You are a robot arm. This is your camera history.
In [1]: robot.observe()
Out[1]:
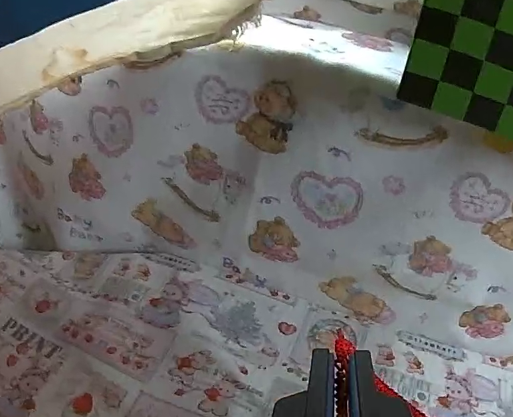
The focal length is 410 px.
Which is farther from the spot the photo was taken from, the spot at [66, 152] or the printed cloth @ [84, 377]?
The spot at [66, 152].
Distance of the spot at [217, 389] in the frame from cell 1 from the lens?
185 millimetres.
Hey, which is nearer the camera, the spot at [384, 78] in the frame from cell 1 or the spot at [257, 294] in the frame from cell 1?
The spot at [384, 78] in the frame from cell 1.
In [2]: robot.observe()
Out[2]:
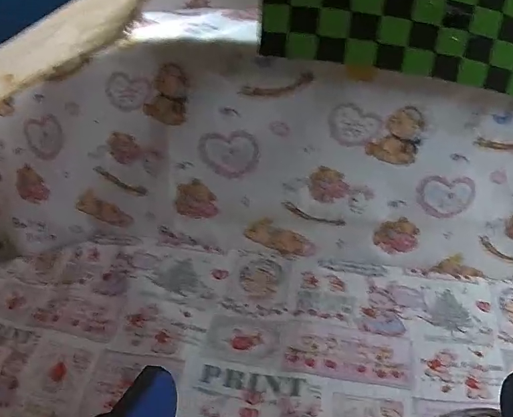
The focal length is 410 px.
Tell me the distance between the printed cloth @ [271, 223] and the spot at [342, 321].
78 millimetres.
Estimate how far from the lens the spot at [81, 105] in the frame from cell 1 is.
227 millimetres.
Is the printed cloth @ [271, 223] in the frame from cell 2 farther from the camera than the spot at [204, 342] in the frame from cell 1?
Yes.
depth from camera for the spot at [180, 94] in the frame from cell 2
223 millimetres.
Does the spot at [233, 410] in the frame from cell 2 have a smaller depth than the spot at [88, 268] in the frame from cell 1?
Yes.
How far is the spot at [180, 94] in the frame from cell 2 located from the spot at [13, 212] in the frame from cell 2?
179 millimetres.
